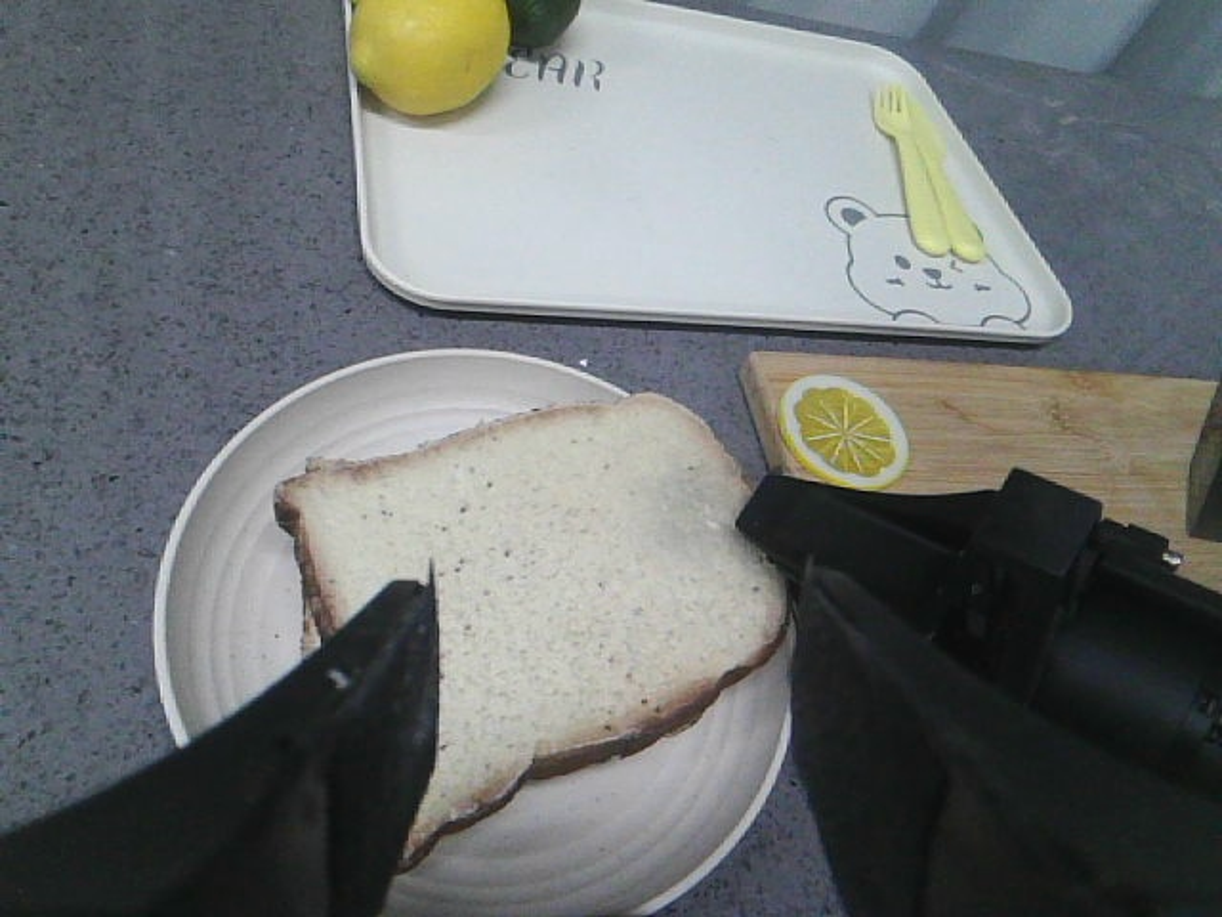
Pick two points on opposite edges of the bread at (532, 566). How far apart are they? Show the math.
Actual size ≈ 11.3 cm
Edges: (475, 429), (611, 755)
Size in pixels = √((611 - 475)² + (755 - 429)²) = 353 px
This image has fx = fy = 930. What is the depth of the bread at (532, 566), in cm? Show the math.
Distance from the camera = focal length × actual size / size in pixels = 930 × 11.3 / 353 = 29.8 cm
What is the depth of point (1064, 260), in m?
0.56
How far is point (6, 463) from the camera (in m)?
0.30
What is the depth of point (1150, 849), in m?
0.06
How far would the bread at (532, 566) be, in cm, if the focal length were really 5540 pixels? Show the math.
Distance from the camera = focal length × actual size / size in pixels = 5540 × 11.3 / 353 = 177.3 cm
